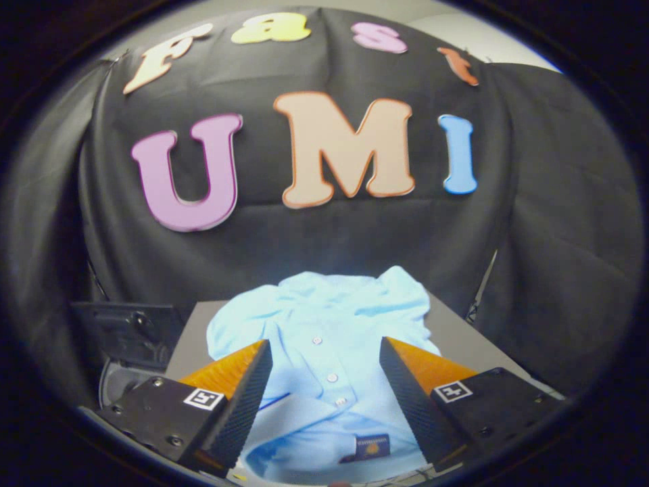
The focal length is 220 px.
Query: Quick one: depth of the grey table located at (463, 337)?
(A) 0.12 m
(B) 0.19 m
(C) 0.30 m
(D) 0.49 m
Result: B
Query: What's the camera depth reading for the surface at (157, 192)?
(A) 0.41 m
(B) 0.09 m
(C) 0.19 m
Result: A
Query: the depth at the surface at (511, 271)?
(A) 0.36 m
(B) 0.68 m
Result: B
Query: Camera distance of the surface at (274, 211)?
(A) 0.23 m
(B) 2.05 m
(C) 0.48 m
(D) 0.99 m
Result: C
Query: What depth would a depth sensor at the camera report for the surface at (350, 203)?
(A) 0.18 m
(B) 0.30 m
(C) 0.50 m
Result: C
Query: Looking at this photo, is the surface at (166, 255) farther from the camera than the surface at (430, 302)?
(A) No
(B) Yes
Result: B
